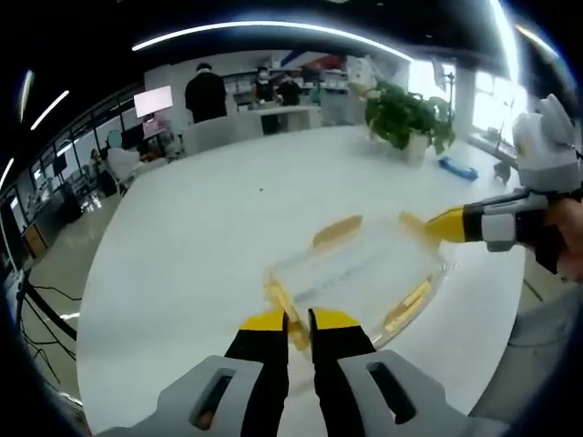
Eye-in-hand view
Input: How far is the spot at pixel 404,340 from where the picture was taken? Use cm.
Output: The spot at pixel 404,340 sits about 16.6 cm away.
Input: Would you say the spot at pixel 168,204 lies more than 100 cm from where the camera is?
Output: No.
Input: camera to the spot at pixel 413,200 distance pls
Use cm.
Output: Estimated at 39.8 cm.
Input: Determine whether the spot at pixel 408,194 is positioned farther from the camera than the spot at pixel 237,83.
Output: No.
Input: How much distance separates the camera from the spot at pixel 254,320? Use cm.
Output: 8.9 cm or so.
